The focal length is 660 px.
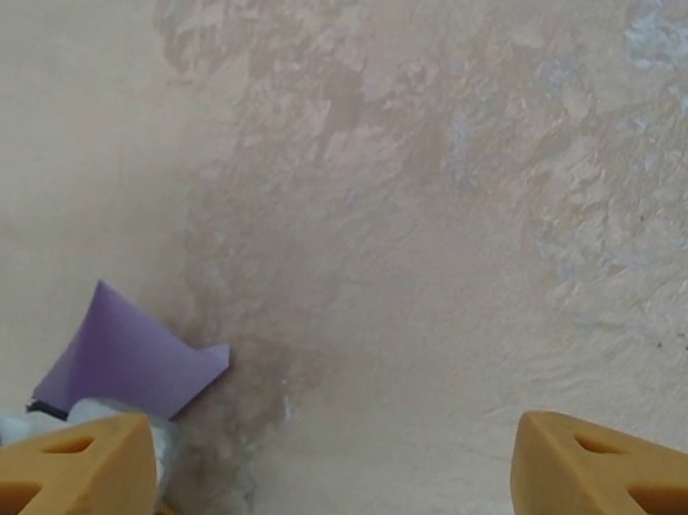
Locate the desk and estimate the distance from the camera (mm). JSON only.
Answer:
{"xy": [467, 62], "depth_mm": 252}

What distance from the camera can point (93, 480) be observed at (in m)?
0.07

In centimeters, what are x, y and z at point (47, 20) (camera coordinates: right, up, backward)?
(-21.9, 17.5, -46.5)

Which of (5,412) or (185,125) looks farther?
(5,412)

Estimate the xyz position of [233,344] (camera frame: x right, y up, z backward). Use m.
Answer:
(-0.054, -0.042, -0.321)

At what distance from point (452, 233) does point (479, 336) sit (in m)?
0.04

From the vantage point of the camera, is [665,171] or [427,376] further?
[427,376]

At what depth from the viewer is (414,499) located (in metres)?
0.26

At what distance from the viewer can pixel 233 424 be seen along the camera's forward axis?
1.042 feet

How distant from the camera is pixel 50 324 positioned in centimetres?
42.6

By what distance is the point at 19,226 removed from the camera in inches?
18.31

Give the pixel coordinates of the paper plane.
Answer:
[125, 349]

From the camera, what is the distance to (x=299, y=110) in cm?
30.4

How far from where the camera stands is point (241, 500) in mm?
311

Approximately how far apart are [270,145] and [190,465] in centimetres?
16.5

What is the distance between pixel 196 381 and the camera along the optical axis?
1.074 feet

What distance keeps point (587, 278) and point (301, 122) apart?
0.15 meters

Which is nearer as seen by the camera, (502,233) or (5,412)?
(502,233)

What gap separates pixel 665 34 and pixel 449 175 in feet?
0.29
